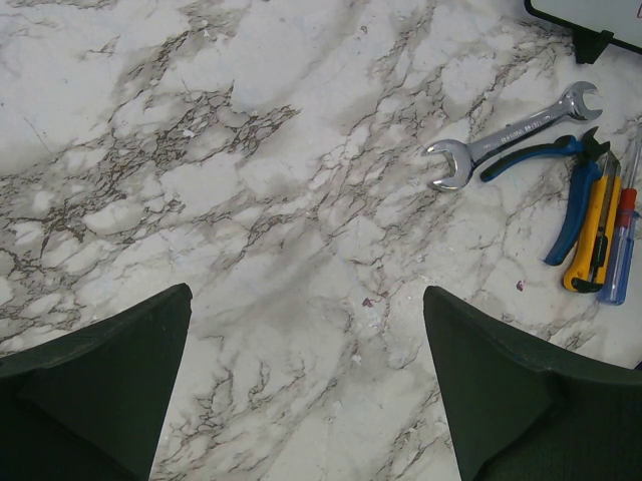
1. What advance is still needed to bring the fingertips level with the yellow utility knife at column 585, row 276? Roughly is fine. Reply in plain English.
Still 5 inches.
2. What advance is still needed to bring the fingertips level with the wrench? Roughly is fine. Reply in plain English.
Still 8 inches.
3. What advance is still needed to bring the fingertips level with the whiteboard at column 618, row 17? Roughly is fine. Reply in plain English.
Still 13 inches.
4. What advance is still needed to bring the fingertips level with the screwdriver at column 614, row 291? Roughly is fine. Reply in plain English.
Still 5 inches.
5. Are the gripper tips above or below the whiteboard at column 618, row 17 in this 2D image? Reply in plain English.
In the 2D image, the gripper tips are below the whiteboard at column 618, row 17.
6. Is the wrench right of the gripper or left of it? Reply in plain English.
Right.
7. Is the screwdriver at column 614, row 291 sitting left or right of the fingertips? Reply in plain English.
Looks like right.
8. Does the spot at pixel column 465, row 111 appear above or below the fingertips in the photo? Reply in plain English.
The spot at pixel column 465, row 111 appears above the fingertips in the photo.
